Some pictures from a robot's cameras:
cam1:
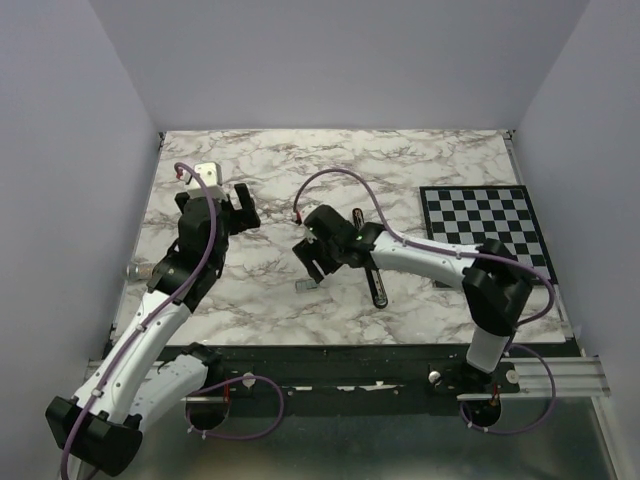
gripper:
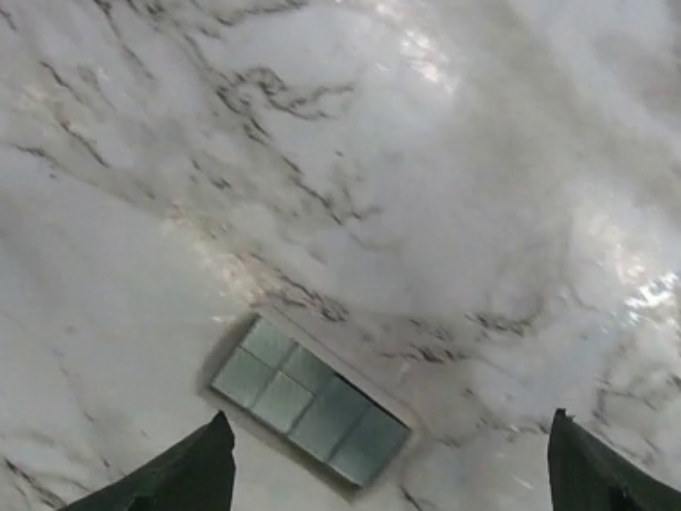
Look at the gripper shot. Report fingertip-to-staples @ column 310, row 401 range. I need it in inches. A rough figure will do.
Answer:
~2 in
